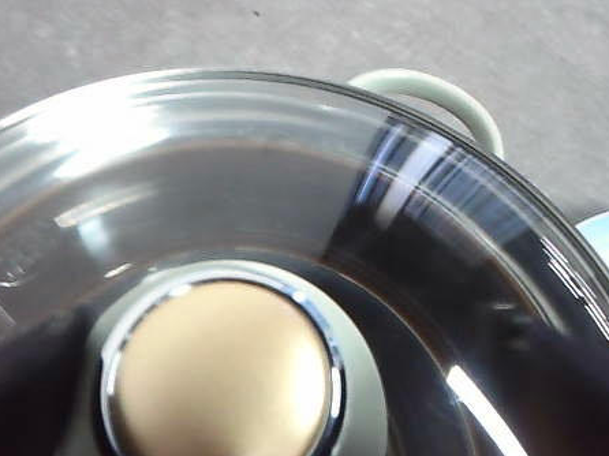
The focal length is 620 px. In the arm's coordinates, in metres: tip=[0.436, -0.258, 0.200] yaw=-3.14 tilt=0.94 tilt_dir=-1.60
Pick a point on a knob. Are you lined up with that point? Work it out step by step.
Knob: at (220, 389)
Spot straight below the gripper: (288, 321)
Error right in the image: about -0.012 m
Error up in the image: about -0.019 m
Image right, in the arm's axes = (cos(yaw), sin(yaw)) = (cos(-3.14), sin(-3.14)) = (-1.000, -0.002)
Image up, in the arm's axes = (-sin(yaw), cos(yaw)) = (0.002, -1.000)
Move = error right * image right + error up * image up = -0.012 * (-1.000, -0.002) + (-0.019) * (0.002, -1.000) = (0.012, 0.019) m
New position = tip + move = (0.436, -0.258) + (0.012, 0.019) = (0.448, -0.239) m
Length of the move = sqrt(0.012^2 + 0.019^2) = 0.022 m
Lined up (within 0.02 m)? 0.022 >= 0.02, so no
